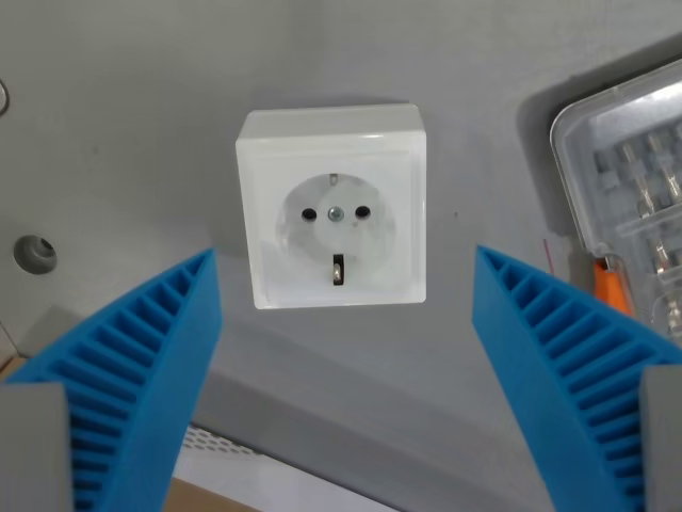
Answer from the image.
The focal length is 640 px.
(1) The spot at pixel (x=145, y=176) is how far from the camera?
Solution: 25.7 cm.
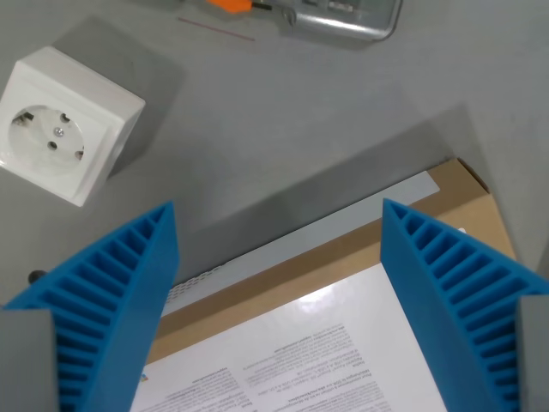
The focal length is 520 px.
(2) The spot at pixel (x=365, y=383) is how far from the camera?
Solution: 33.9 cm.
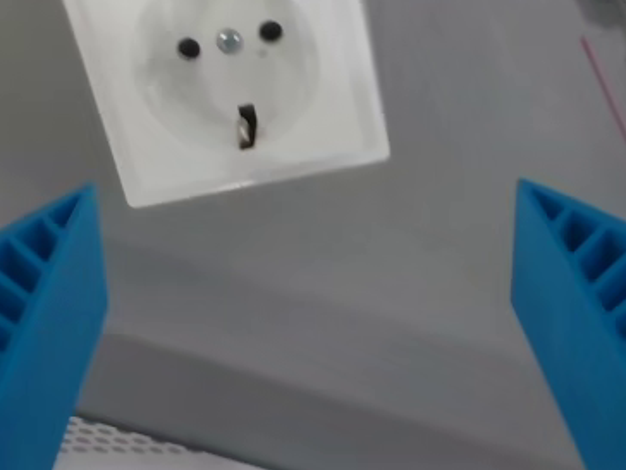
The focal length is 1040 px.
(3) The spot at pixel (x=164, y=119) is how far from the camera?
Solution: 22.6 cm.
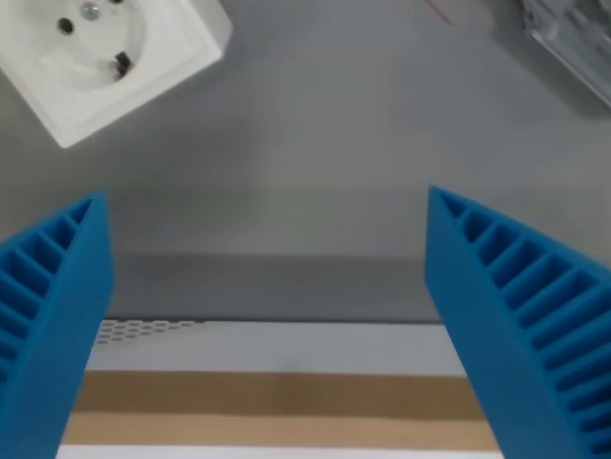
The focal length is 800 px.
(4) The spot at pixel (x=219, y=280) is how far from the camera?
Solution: 32.8 cm.
